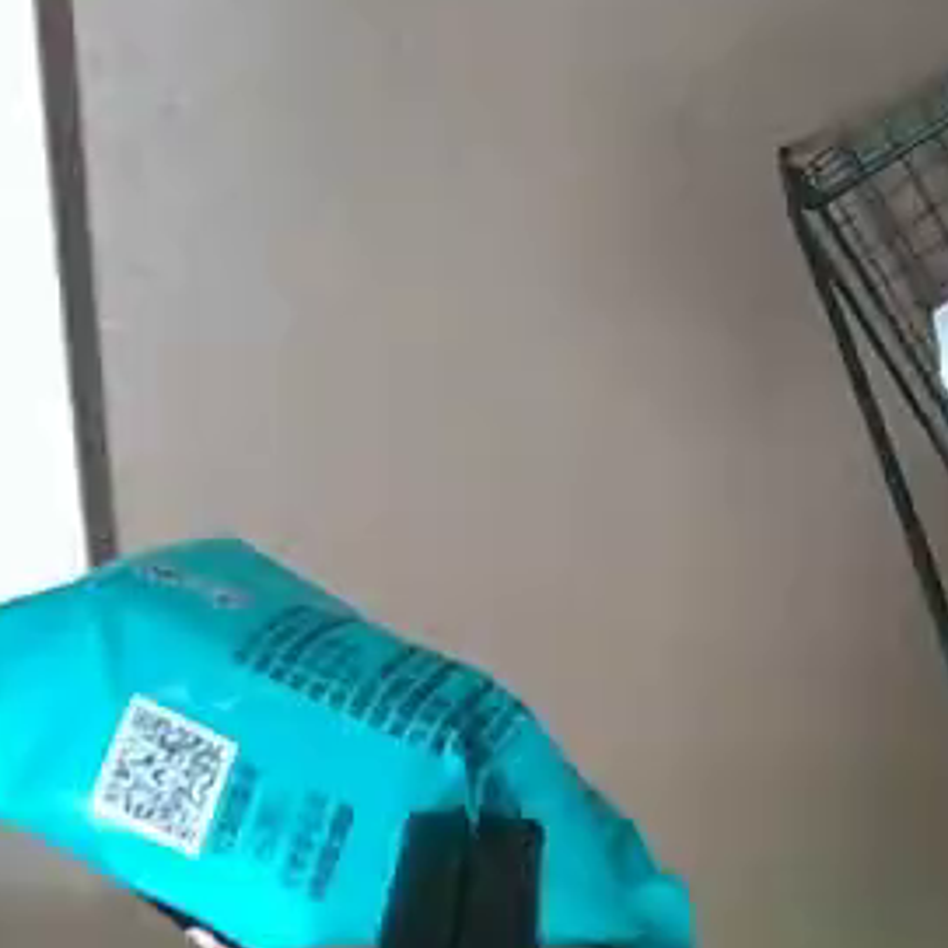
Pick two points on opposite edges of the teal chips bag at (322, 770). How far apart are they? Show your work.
Real size ≈ 4.0 cm
Endpoints: (230, 944), (395, 635)
Size in pixels = √((395 - 230)² + (944 - 635)²) = 350 px
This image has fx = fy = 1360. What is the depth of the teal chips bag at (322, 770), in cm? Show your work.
Distance from the camera = focal length × real size / size in pixels = 1360 × 4.0 / 350 = 15.5 cm
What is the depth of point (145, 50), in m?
0.47
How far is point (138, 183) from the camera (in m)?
0.49
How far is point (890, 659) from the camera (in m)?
0.54
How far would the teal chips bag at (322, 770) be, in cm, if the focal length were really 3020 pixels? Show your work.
Distance from the camera = focal length × real size / size in pixels = 3020 × 4.0 / 350 = 34.5 cm
